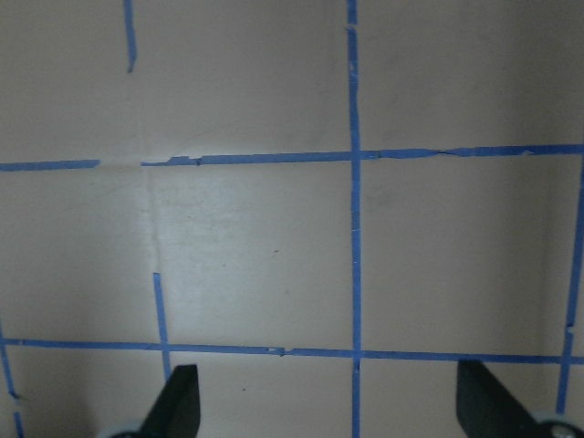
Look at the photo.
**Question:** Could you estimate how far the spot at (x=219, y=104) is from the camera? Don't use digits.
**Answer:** forty-seven centimetres

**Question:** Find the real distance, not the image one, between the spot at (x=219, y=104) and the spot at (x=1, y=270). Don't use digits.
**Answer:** thirty-seven centimetres

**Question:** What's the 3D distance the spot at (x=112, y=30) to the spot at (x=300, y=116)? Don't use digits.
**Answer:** twenty-three centimetres

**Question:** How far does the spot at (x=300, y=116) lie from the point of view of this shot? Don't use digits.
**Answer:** forty-seven centimetres

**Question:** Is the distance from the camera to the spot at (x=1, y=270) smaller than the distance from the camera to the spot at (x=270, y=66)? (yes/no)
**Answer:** no

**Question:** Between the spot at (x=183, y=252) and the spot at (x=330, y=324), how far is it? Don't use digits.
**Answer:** twenty centimetres

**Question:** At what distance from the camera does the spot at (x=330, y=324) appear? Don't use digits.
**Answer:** fifty-two centimetres

